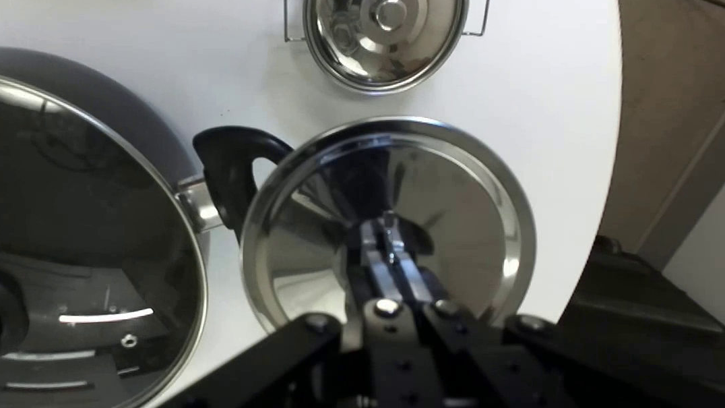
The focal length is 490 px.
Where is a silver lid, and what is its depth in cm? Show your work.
Position in the image: (383, 32)
Edge pixels: (306, 40), (457, 40)
Apparent size = 457 - 306 = 151 px
Physical size: about 9.3 cm
Depth = focal length * physical size / apparent size = 490 * 9.3 / 151 = 30.2 cm
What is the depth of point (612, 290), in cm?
113.5
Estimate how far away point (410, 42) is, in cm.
30.5
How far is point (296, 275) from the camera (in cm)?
18.6
